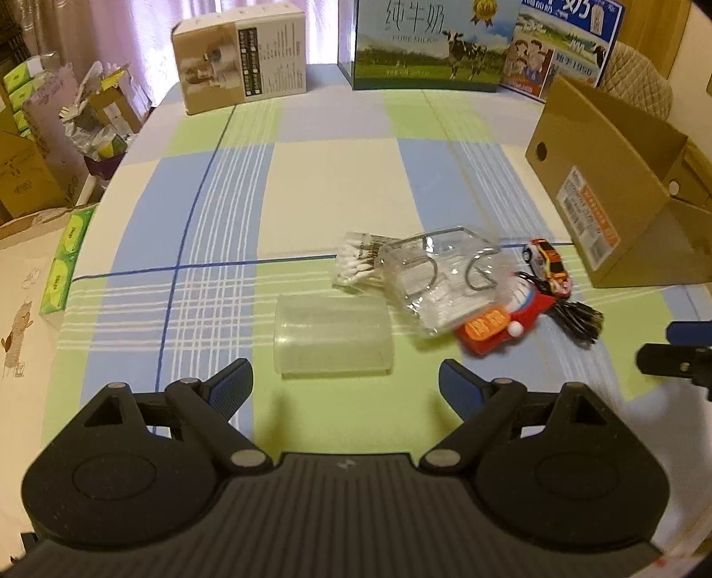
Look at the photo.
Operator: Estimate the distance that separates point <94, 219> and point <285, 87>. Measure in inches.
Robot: 12.3 inches
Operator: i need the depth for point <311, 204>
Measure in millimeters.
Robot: 300 millimeters
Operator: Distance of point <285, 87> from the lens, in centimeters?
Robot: 41.2 centimeters
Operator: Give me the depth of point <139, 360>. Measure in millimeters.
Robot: 209 millimeters
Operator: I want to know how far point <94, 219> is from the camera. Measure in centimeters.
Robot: 28.6 centimeters
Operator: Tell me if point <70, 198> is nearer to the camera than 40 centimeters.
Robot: No
